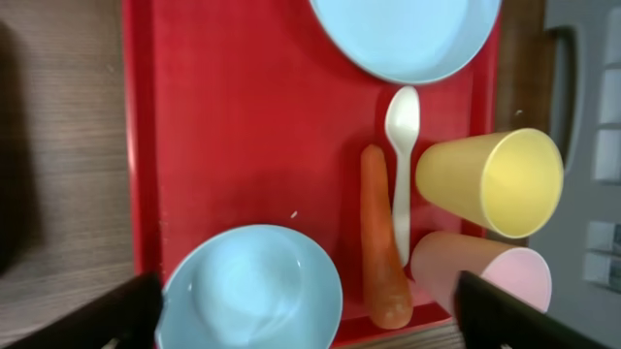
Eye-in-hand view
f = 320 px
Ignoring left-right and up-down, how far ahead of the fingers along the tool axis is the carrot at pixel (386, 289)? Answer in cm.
approximately 11.2 centimeters
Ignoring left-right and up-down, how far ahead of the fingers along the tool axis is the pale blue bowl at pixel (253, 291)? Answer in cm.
approximately 10.9 centimeters
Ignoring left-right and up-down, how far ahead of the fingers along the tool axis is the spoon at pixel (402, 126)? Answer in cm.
approximately 18.7 centimeters
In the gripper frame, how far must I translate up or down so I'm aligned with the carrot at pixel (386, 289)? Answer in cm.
11.7 centimeters down
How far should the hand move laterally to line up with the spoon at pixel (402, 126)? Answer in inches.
3.1 inches right
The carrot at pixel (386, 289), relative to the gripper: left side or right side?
right
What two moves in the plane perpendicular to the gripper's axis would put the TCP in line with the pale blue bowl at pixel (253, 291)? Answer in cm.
4.4 centimeters left and 11.7 centimeters down
